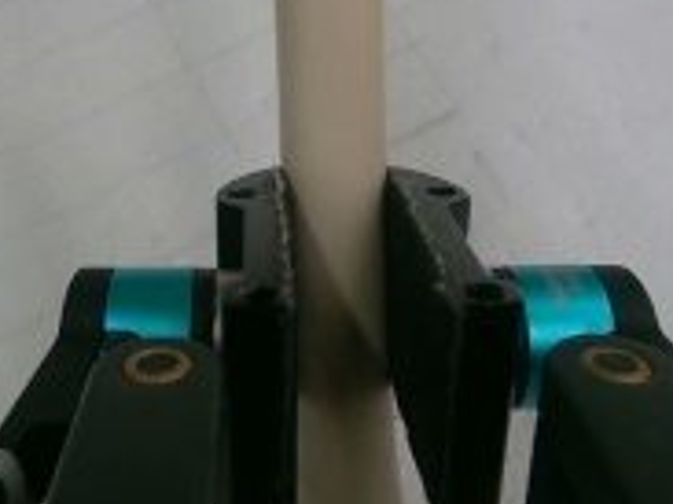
[request] Is the surface at <310, 79> more remote from the camera than the surface at <579, 476>? Write 1 for yes and 0 for no.
[reply] 1
[request] Distance of the surface at <468, 428> from the lens?
[reply] Estimated at 7.9 cm.
[request] Tell me if the surface at <134, 34> is beyond 30 cm from the camera. Write 1 for yes and 0 for no.
[reply] 0
[request] The surface at <266, 226> is how far from the camera?
[reply] About 8.8 cm.
[request] Say the depth of the surface at <428, 152>.
[reply] That's 17.4 cm.
